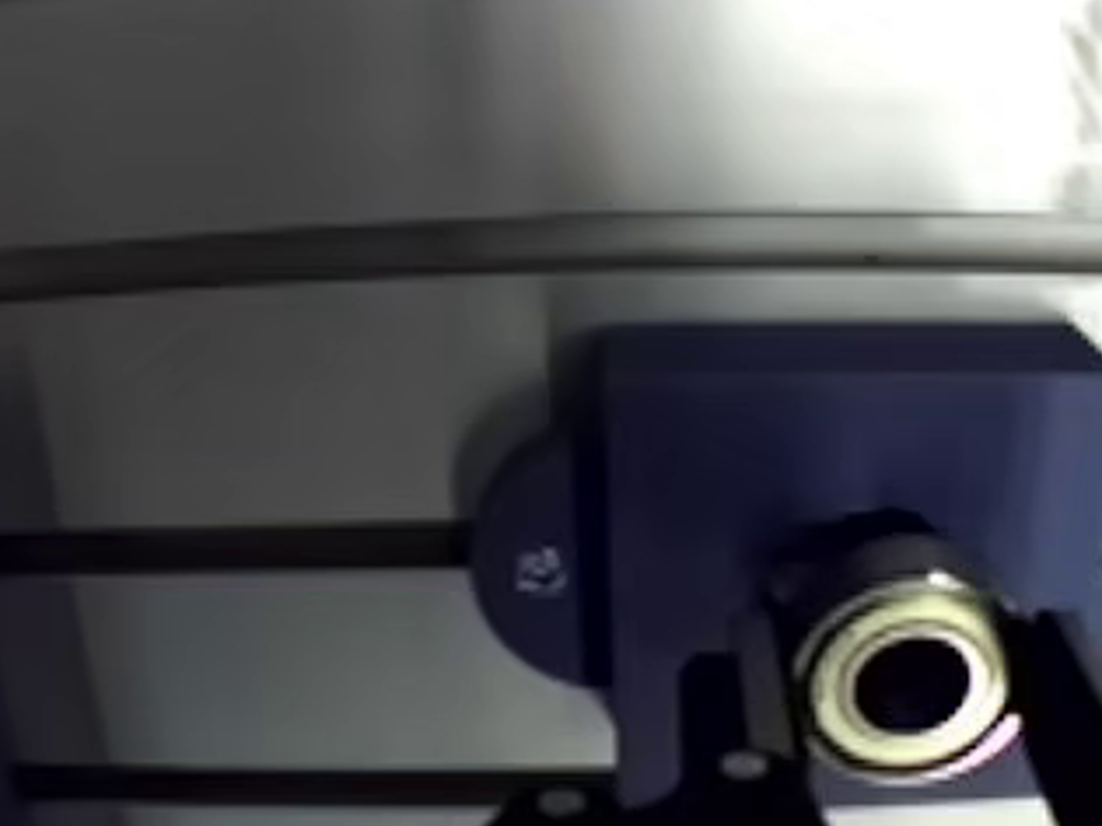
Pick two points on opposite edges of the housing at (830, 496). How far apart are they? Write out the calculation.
True span ≈ 7.4 cm
Opposite edges: (830, 327), (830, 799)
Apparent span = 799 - 327 = 472 px
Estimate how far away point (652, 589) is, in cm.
19.7
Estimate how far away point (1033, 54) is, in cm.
18.7
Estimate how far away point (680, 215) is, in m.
0.202
